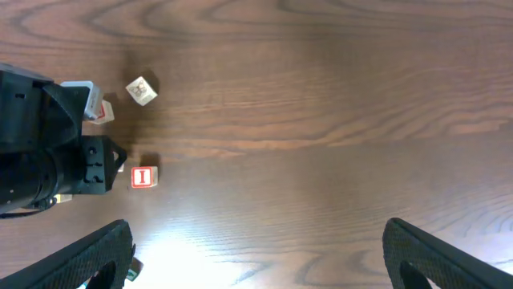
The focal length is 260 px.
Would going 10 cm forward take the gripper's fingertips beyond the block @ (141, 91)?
No.
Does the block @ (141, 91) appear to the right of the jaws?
No.
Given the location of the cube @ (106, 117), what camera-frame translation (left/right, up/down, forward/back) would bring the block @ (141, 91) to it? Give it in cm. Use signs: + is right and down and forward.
[-5.6, 3.9, 0.2]
